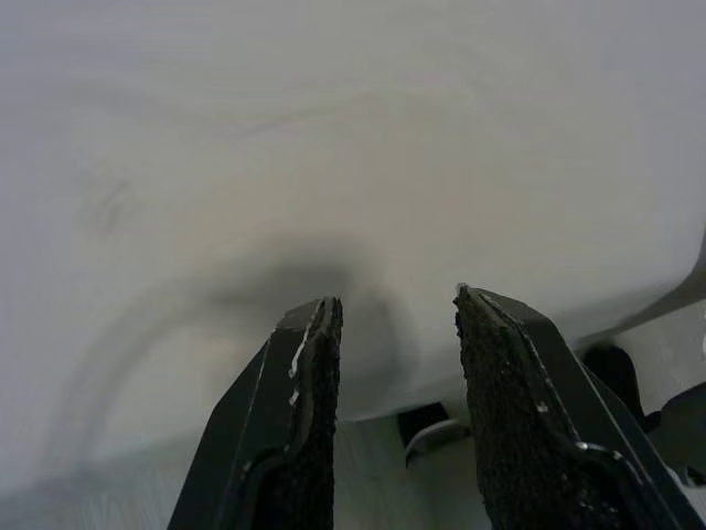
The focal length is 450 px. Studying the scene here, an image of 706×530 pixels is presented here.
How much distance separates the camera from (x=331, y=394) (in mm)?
89

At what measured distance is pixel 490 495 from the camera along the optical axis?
3.28 inches

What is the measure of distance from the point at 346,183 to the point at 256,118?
0.049 metres

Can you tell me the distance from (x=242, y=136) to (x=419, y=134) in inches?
2.96

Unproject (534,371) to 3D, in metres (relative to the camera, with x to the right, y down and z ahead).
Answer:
(0.027, 0.016, 0.068)

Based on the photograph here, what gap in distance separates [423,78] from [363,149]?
0.041 meters

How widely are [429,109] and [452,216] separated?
0.156 feet

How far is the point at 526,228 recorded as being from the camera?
18.4 cm

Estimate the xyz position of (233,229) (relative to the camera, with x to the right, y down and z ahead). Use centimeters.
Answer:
(-4.9, -1.5, 18.4)

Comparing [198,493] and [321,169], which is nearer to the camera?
[198,493]

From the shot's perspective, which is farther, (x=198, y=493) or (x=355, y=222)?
(x=355, y=222)

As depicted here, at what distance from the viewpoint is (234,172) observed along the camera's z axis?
0.188 metres

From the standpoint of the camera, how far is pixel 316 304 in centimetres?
9.6

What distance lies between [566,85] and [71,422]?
0.798 feet

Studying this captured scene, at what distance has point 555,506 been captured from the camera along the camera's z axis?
0.201ft

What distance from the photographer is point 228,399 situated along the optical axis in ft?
0.229

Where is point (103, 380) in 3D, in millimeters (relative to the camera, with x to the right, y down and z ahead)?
(-97, 44, 174)

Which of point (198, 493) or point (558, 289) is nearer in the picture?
point (198, 493)

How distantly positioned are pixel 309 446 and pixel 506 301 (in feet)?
0.153

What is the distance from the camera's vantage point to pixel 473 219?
0.603ft

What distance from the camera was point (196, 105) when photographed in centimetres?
19.4
